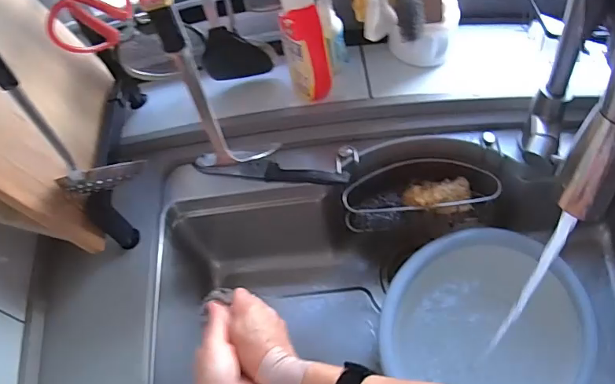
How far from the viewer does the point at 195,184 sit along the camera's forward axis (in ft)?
2.33

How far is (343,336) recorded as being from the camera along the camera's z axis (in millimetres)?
756

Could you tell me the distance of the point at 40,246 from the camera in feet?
2.05

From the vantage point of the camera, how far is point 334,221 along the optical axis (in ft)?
2.46

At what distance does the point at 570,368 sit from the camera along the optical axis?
1.855 ft

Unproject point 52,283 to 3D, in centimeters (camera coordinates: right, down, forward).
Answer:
(-35.9, 11.8, 60.7)

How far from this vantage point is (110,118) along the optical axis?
2.069ft

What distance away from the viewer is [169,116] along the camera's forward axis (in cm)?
73.2

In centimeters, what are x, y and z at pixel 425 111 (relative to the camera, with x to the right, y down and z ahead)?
(16.7, -11.8, 67.0)

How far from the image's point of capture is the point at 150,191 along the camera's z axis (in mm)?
673

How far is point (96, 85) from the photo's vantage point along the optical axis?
25.15 inches

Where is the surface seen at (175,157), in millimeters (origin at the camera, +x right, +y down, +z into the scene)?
(-196, -55, 710)
